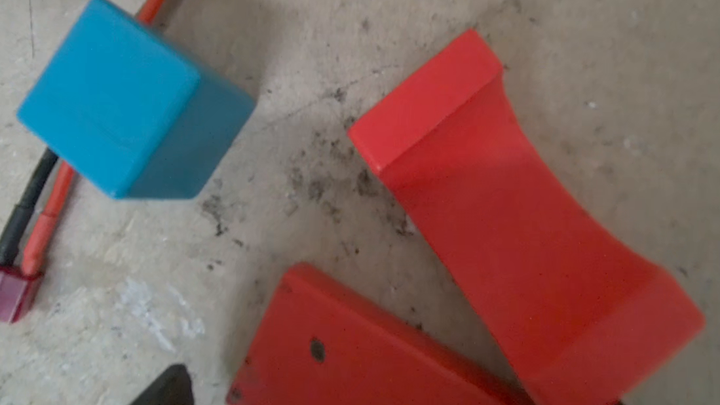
Is the blue cube at (143, 118) neither right of the centre nor in the exact middle of the photo?
[1] yes
[2] no

[1] yes

Wedging a spacer between the red block at (374, 402) and the blue cube at (143, 118), should it be placed just left or right of the red block at (374, 402) in the image?
[1] left
[2] right

[1] left

Counting pixel rows from the top of the image, which of the red block at (374, 402) or the blue cube at (143, 118) has the lower row index?
[1] the red block
[2] the blue cube

[2] the blue cube

